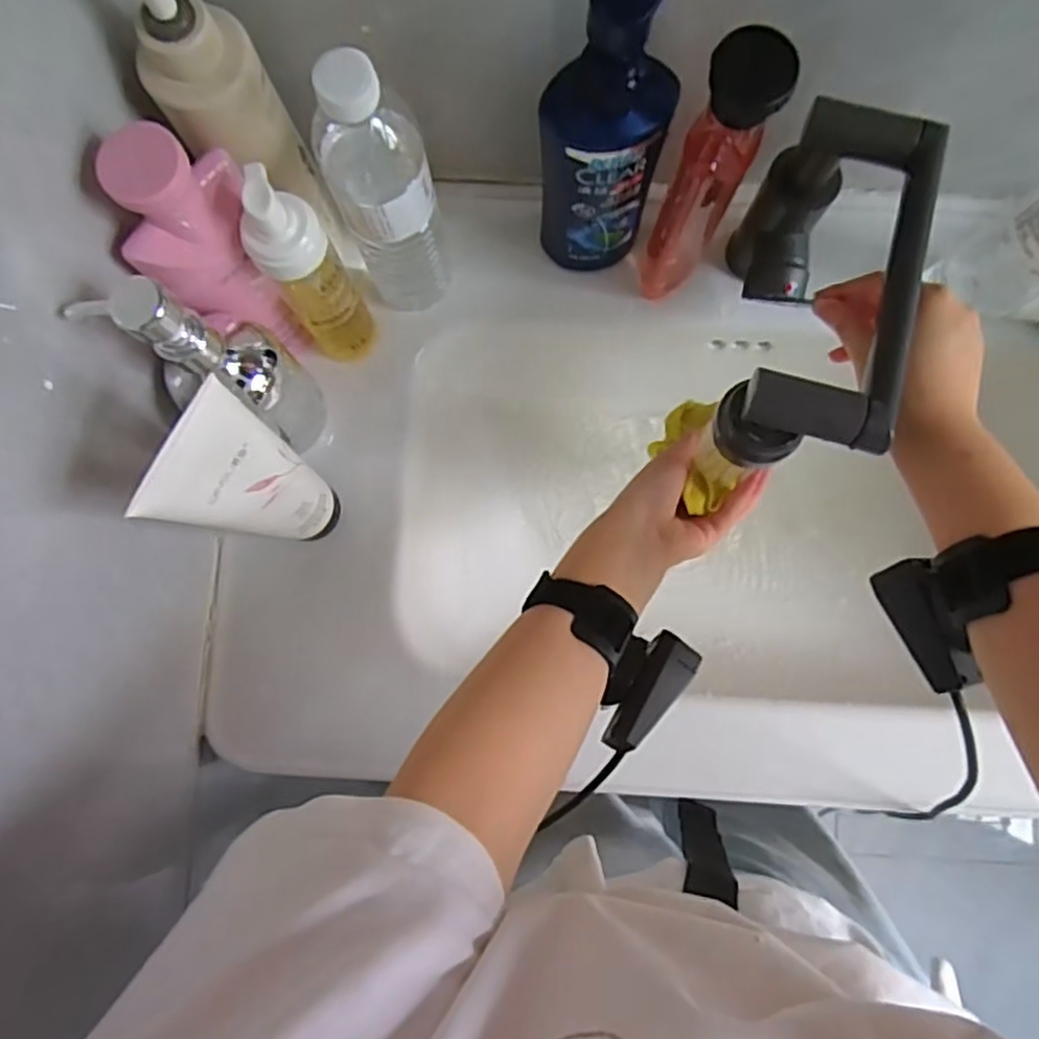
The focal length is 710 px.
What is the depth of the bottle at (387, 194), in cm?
45.8
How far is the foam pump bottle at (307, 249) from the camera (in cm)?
47.5
